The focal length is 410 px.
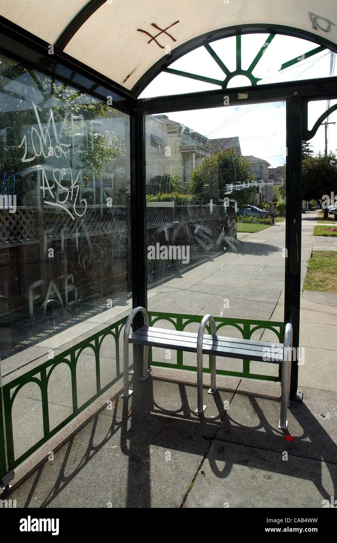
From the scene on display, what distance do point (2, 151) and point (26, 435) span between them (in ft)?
6.06

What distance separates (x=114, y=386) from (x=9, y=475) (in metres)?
1.51

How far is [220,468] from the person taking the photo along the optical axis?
2791 mm

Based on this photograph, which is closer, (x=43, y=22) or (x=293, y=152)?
(x=43, y=22)

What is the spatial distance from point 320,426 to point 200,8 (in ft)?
11.3

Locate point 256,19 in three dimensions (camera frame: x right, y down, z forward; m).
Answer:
(0.73, -2.08, 3.42)

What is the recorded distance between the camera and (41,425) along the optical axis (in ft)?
9.53

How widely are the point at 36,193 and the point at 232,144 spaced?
1.91 m

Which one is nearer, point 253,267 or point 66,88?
point 66,88

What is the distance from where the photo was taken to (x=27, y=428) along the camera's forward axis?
2.78m

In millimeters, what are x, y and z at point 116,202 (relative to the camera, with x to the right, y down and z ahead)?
(-485, -640, 3816)

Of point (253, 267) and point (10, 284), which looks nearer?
point (10, 284)

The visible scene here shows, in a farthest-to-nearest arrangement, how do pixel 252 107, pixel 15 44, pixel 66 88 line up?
1. pixel 252 107
2. pixel 66 88
3. pixel 15 44

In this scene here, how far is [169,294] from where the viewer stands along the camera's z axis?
423cm

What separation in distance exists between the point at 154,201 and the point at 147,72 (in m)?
1.19

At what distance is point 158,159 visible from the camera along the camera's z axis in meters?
4.05

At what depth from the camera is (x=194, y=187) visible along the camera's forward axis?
399 cm

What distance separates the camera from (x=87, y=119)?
3.35m

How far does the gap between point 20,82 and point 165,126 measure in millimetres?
1677

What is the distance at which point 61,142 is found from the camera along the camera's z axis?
3.02 m

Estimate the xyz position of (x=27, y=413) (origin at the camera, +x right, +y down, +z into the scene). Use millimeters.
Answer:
(-944, 955, 2771)

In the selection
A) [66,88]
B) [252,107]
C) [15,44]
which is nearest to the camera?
[15,44]

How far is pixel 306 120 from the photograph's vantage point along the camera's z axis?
3473mm
